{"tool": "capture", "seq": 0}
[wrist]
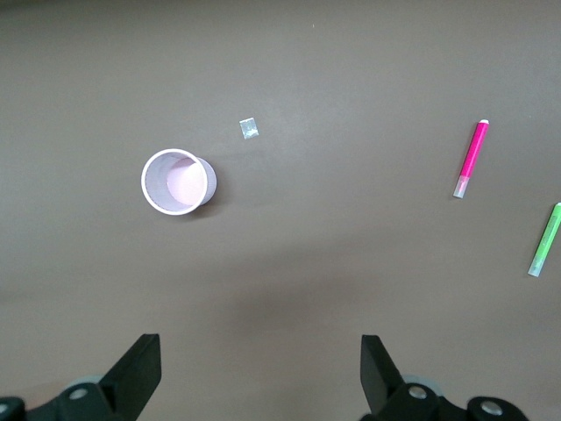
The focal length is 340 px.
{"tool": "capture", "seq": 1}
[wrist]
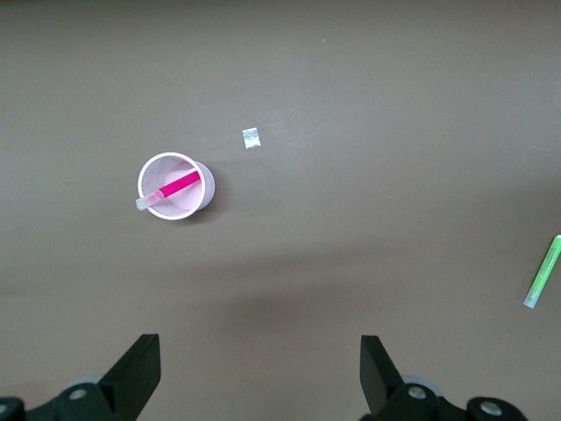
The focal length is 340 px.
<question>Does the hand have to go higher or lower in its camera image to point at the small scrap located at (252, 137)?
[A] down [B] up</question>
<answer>[B]</answer>
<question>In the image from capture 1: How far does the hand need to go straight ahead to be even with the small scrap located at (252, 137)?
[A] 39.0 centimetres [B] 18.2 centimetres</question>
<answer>[A]</answer>
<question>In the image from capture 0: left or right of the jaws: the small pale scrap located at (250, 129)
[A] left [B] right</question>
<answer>[A]</answer>
